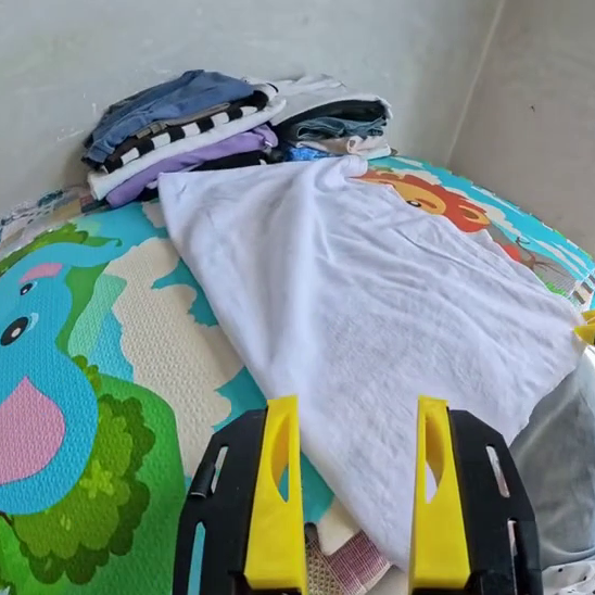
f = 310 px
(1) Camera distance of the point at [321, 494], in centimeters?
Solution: around 16.4 centimeters
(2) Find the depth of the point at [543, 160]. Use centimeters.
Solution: around 114.6 centimeters
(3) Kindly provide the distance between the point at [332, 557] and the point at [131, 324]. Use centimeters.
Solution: around 28.2 centimeters
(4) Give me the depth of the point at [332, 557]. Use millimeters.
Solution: around 154 millimeters
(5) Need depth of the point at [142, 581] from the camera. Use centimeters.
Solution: around 12.1 centimeters
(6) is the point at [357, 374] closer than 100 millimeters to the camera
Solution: no
